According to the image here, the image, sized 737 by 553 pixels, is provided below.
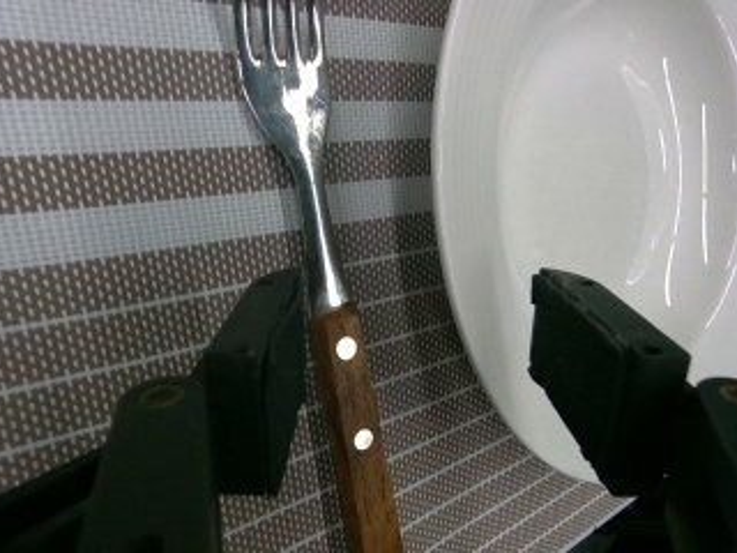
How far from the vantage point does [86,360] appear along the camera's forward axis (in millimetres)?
111

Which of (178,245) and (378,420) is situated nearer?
(178,245)

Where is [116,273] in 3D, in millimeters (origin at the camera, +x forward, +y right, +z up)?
(113, -57, 1)

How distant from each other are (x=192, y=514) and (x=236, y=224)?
8.7cm

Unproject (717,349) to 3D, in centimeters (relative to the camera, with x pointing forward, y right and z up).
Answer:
(20.5, 14.6, -3.0)

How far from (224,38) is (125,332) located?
74 millimetres

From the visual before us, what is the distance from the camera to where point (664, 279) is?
0.210m

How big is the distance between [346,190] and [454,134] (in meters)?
0.037

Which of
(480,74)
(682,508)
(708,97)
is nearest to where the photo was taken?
(682,508)

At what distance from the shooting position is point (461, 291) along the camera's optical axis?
122 millimetres

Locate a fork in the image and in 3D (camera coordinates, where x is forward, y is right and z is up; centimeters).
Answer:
[335,300], at (13.6, -0.9, -0.7)

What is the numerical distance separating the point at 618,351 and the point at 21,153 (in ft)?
0.384

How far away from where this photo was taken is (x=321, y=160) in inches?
5.23

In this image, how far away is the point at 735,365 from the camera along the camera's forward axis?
208 millimetres

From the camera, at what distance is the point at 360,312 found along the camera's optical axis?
147 millimetres

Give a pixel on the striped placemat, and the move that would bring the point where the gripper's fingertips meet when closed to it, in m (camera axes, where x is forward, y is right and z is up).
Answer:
(63, 217), offset (-0.006, -0.075, 0.021)

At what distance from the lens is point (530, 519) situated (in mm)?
200

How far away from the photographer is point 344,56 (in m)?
0.138

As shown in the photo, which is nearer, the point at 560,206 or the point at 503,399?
the point at 503,399

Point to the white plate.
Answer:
(627, 197)
